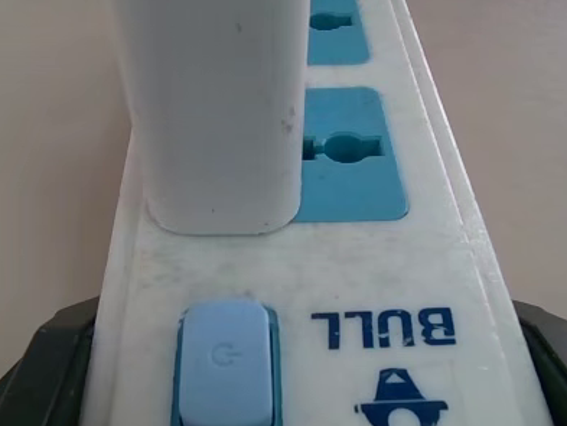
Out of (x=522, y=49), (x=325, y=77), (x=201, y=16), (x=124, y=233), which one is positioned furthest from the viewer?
(x=522, y=49)

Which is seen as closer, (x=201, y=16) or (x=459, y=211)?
(x=201, y=16)

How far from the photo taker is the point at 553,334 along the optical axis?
0.08 meters

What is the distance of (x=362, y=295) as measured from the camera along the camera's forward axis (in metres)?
0.08

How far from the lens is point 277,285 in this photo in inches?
3.08

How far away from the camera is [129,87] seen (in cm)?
7.4

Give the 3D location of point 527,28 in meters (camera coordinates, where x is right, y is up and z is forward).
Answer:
(0.081, 0.061, 0.203)

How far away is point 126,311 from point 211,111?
0.03 meters

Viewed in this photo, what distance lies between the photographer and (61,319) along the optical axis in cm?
8.1

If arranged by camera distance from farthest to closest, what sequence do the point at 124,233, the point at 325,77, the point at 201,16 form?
the point at 325,77 → the point at 124,233 → the point at 201,16

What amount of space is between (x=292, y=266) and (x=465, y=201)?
0.03 m

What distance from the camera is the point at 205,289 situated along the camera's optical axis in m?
0.08

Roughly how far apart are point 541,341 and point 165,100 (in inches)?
2.29

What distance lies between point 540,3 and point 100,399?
209 millimetres

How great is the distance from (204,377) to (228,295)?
1.4 cm

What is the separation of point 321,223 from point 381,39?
0.05m

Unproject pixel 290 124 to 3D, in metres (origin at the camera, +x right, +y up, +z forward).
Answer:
(0.001, 0.011, 0.077)

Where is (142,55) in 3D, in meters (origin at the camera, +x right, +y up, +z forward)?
(-0.017, 0.019, 0.068)

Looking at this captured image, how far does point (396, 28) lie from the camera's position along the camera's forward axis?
12.6 centimetres

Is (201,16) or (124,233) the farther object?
(124,233)

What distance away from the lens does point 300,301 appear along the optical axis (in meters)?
0.08

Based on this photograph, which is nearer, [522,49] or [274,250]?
[274,250]

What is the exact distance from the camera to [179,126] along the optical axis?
0.07m
